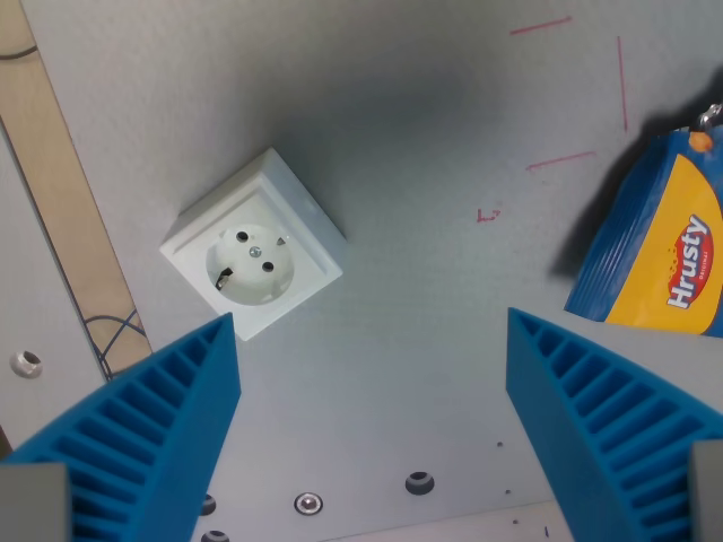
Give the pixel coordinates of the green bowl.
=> There isn't a green bowl in this view.
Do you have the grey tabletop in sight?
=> Yes.
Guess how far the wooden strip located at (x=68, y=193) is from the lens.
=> 13.7 inches.
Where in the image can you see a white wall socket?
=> (x=253, y=245)
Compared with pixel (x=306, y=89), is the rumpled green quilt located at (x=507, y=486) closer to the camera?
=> The camera can't see the rumpled green quilt from here.
